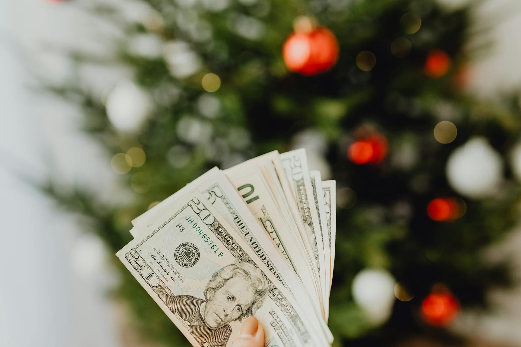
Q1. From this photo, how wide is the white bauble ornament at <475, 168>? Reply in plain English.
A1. Probably around 7.1 cm.

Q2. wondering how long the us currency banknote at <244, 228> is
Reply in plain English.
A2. I make the us currency banknote at <244, 228> about 16.0 cm.

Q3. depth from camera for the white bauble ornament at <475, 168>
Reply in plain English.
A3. Roughly 47.1 cm from the viewpoint.

